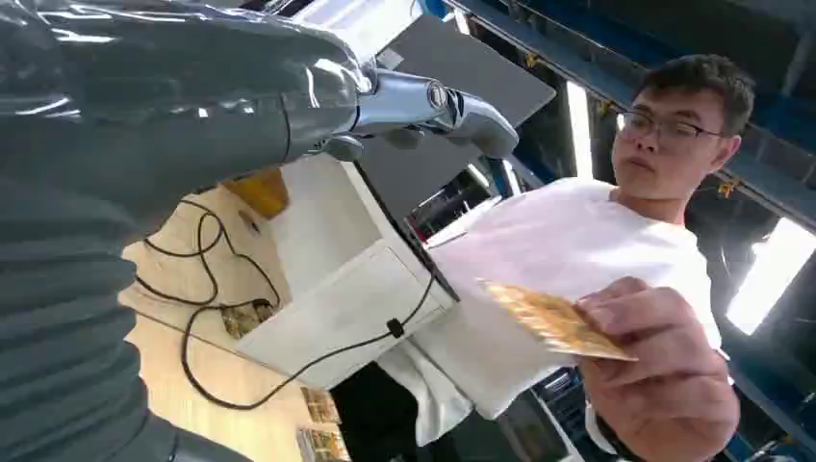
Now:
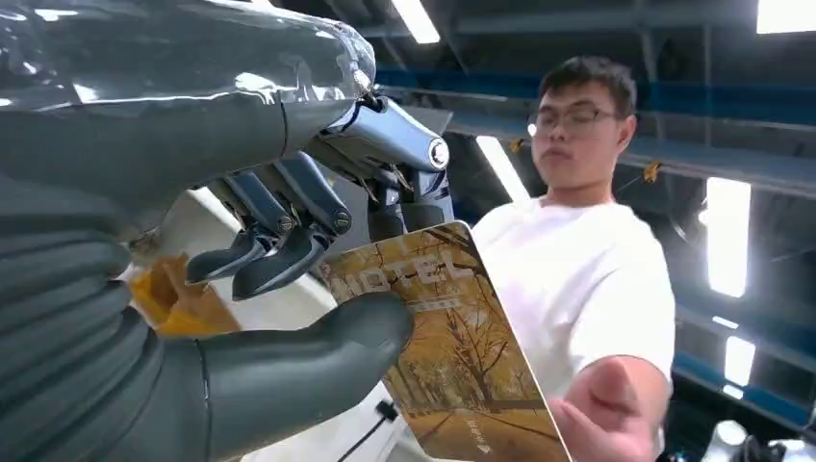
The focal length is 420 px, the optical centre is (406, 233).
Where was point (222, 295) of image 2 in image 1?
hidden
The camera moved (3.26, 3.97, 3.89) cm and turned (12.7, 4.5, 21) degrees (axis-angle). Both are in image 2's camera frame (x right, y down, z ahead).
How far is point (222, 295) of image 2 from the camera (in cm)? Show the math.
Match in image 1: hidden, so can't triangulate
Depth by eye: about 77.0 cm
